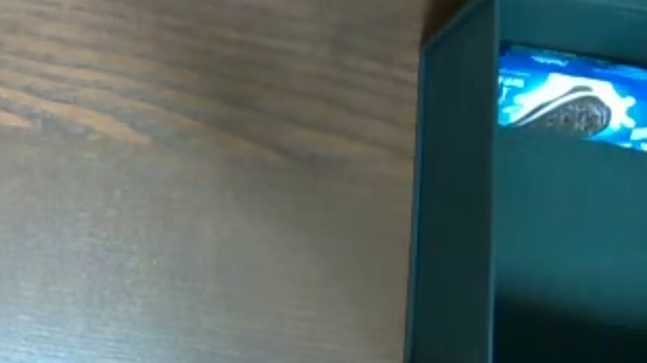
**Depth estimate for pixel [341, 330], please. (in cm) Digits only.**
36.2

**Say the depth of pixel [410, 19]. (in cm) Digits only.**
39.8

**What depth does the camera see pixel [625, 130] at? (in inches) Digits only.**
14.7

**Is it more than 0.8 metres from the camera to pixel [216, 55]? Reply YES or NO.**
NO

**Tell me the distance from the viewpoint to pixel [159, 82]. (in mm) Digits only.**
356

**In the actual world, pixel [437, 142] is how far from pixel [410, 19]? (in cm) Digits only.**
8.2

